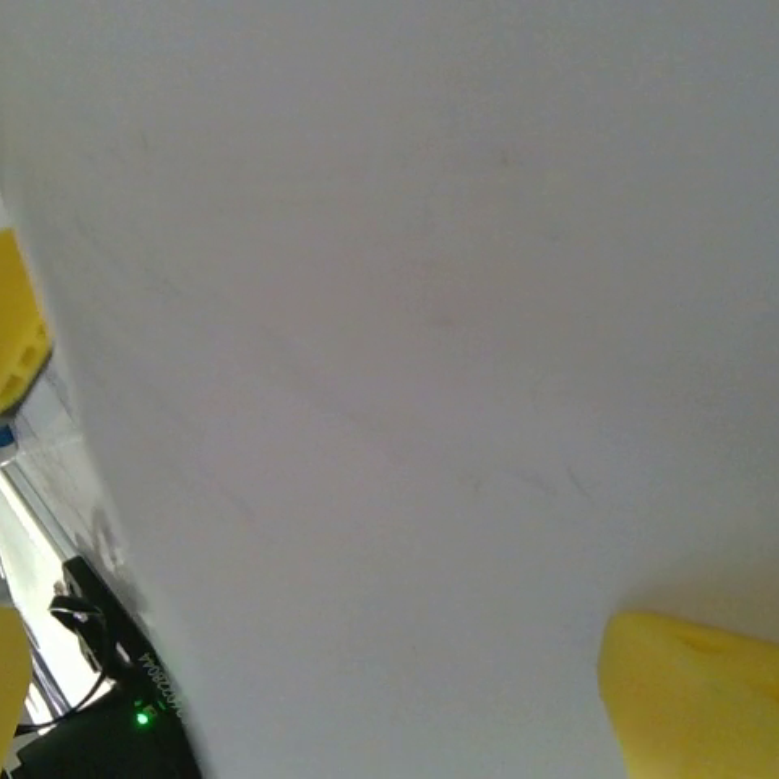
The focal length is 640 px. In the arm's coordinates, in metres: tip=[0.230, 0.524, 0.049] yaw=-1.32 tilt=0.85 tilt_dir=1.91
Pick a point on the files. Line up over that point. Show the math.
Files: at (442, 325)
Going straight down, the gripper lands at: (460, 538)
Gap right in the picture: about -0.008 m
Gap up in the picture: about 0.038 m
Picture right, in the arm's axes = (cos(yaw), sin(yaw)) = (cos(-1.32), sin(-1.32)) = (0.248, -0.969)
Picture up, in the arm's axes = (-sin(yaw), cos(yaw)) = (0.969, 0.248)
Move = gap right * picture right + gap up * picture up = -0.008 * (0.248, -0.969) + 0.038 * (0.969, 0.248) = (0.035, 0.017) m
New position = tip + move = (0.230, 0.524) + (0.035, 0.017) = (0.265, 0.541) m
Distance to move = sqrt(0.035^2 + 0.017^2) = 0.039 m
Lined up before the move (within 0.02 m)? 0.039 >= 0.02, so no
